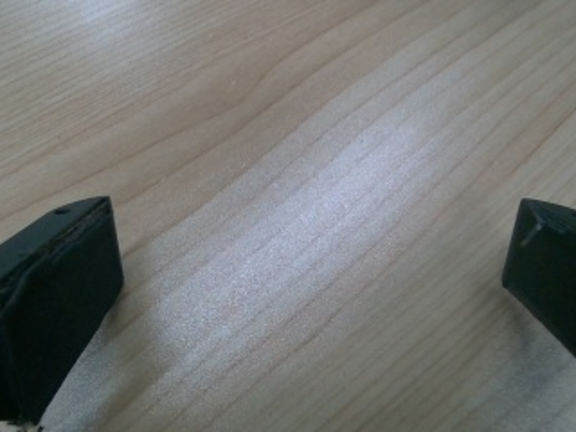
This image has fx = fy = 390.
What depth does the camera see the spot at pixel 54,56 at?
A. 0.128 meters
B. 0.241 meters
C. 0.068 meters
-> A. 0.128 meters
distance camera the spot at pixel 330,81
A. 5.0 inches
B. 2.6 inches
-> A. 5.0 inches
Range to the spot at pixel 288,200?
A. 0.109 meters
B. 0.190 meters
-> A. 0.109 meters
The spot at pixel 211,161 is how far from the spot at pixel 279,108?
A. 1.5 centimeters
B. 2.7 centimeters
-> B. 2.7 centimeters
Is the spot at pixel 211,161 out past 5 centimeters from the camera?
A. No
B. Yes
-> B. Yes
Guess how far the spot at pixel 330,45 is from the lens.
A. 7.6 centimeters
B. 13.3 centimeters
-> B. 13.3 centimeters
